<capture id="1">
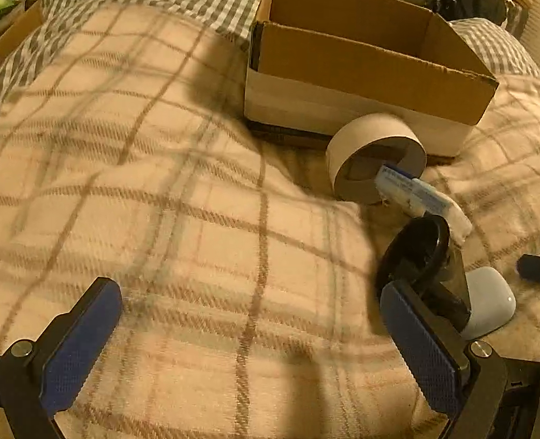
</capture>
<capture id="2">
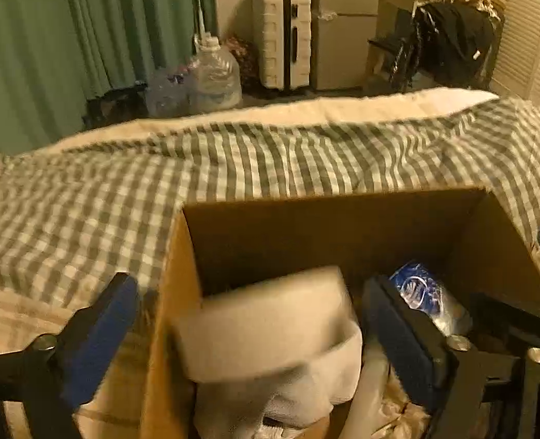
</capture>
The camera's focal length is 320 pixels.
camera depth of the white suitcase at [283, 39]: 1.519m
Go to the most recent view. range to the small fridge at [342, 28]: 1.552m
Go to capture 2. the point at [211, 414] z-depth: 0.143m
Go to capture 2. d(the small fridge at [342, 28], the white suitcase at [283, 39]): 0.370m
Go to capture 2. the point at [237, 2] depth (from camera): 1.669m
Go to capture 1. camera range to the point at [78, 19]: 0.269m
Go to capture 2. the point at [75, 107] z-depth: 1.532m
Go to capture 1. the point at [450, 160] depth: 0.279m
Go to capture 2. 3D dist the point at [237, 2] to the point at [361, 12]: 0.781m
